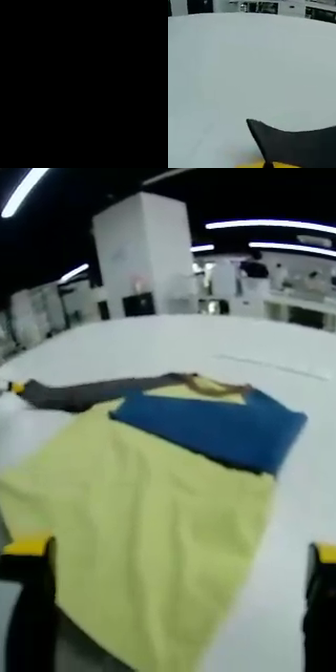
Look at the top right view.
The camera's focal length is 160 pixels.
From the viewpoint of this shot, is the surface at (278, 40) under 100 cm away? yes
Looking at this photo, what's the depth of the surface at (172, 127)? 22.0 cm
What's the range from the camera to the surface at (253, 56)? 43.0 cm
I want to know how far the surface at (284, 148) is from the camera. 17.7 cm
